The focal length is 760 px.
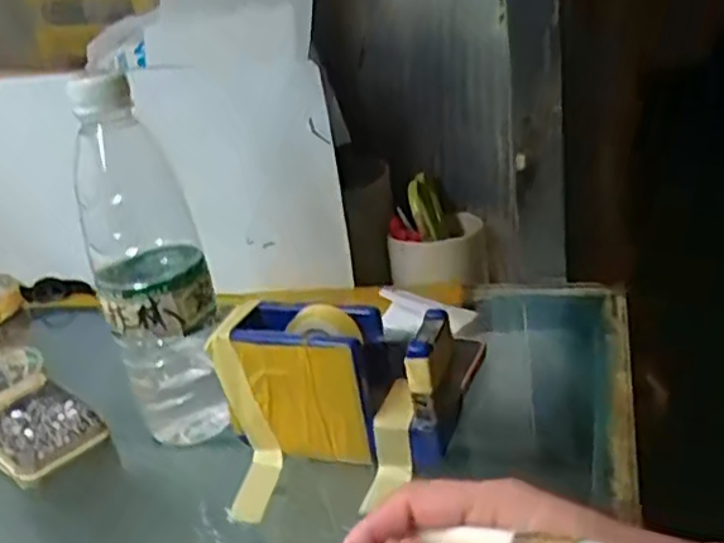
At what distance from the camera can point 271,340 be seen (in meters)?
0.423

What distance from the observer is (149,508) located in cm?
74.0

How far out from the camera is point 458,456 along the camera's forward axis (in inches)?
27.76

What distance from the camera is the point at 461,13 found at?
0.614m

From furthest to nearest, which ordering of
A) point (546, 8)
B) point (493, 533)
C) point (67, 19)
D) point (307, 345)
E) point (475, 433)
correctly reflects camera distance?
point (67, 19), point (475, 433), point (546, 8), point (307, 345), point (493, 533)

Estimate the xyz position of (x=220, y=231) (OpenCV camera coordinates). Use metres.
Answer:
(-0.119, -0.034, 0.643)

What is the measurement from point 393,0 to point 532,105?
16.9 cm

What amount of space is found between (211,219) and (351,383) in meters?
0.274

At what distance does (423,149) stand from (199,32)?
22.6 cm

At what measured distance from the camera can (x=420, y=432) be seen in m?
0.417

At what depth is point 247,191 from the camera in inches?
24.05

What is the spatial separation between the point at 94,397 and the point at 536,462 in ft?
1.433

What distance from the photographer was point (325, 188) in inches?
23.17

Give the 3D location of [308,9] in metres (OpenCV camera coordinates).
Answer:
(-0.043, -0.213, 0.618)

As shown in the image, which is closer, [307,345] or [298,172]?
[307,345]

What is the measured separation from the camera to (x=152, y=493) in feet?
2.430

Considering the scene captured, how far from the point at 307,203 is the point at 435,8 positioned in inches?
7.95

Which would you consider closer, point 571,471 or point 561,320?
point 561,320

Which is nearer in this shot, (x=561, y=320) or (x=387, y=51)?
(x=561, y=320)

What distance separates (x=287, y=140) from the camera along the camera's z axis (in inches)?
23.01

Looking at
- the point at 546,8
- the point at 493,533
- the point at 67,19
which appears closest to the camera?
the point at 493,533

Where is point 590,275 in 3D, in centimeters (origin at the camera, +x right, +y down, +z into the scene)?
(18.4, 0.4, 61.0)

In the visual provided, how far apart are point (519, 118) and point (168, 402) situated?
0.469m
